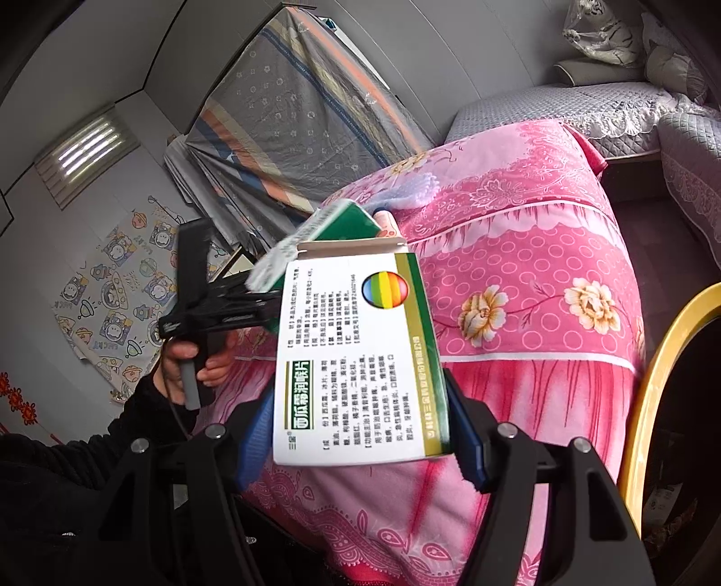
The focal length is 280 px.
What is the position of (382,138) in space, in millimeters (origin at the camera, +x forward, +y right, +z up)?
(1337, 120, 940)

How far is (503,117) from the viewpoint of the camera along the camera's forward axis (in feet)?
2.854

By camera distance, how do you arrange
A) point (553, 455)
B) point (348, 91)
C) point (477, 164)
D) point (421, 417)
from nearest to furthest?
point (553, 455) < point (421, 417) < point (477, 164) < point (348, 91)

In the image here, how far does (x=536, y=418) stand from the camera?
0.126 metres

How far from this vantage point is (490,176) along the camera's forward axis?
0.333 m

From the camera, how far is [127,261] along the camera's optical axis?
1848mm

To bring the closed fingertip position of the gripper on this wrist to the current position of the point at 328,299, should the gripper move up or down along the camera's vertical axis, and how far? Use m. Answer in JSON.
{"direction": "up", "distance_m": 0.040}

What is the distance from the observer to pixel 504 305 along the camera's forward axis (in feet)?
0.626

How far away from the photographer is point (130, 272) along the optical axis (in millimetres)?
1876

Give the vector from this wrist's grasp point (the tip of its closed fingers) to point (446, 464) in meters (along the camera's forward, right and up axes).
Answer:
(0.009, 0.050, -0.057)

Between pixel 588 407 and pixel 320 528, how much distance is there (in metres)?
0.196

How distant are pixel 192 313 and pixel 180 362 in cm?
6.7

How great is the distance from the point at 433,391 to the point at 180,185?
3.124 metres

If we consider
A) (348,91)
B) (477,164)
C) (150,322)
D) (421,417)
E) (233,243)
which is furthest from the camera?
(233,243)

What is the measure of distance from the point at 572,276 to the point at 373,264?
0.535 ft

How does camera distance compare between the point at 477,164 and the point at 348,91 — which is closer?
the point at 477,164

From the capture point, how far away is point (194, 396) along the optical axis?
24.5 centimetres

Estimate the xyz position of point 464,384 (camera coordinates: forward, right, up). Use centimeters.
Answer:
(17.0, 6.9, -5.2)

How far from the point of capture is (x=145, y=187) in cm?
200.0

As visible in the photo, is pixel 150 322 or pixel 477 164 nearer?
pixel 477 164

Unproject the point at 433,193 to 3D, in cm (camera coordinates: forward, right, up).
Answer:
(39.2, 11.2, 17.5)

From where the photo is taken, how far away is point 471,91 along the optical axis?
129.9 cm

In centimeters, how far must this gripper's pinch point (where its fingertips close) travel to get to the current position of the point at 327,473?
10.6

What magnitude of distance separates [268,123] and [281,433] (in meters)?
1.940

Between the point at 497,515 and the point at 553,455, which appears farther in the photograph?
the point at 553,455

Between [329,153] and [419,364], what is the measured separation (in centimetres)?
173.2

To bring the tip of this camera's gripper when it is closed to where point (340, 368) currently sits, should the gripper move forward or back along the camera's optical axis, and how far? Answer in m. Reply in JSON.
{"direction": "back", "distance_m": 0.025}
